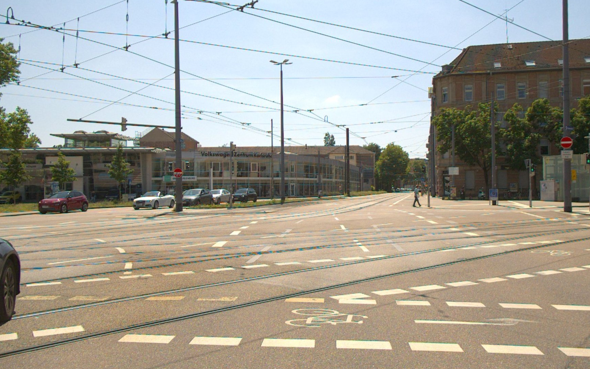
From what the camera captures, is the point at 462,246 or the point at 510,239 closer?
the point at 462,246

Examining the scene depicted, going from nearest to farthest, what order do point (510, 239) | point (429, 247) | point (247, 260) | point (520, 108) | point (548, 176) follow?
point (247, 260) → point (429, 247) → point (510, 239) → point (548, 176) → point (520, 108)

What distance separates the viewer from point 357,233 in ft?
57.2

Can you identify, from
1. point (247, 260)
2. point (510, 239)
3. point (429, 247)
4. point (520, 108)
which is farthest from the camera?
point (520, 108)

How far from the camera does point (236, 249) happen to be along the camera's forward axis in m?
13.2

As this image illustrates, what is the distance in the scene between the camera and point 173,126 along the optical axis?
37.0 meters

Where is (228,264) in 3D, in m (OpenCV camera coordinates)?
(-1.23, 1.43, 10.32)

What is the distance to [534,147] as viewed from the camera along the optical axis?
6293cm

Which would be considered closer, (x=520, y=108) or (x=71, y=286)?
(x=71, y=286)

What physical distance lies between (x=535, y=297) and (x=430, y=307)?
1.70 meters

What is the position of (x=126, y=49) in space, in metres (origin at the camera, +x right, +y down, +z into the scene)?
(-5.07, -3.87, 16.74)

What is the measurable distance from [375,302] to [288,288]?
148cm

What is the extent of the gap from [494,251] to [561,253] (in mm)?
1359

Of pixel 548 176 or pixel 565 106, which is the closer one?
pixel 548 176

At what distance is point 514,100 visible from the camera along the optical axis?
6993 centimetres

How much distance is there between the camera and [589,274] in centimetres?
909

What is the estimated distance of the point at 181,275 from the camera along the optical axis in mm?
9299

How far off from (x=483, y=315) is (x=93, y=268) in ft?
22.9

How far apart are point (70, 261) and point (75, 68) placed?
9.72 metres

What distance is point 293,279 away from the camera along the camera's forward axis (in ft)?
27.9

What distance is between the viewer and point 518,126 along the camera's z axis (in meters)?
60.4

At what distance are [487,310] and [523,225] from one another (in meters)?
14.8

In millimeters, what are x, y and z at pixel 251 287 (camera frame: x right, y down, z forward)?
(-627, 1408, 7925)
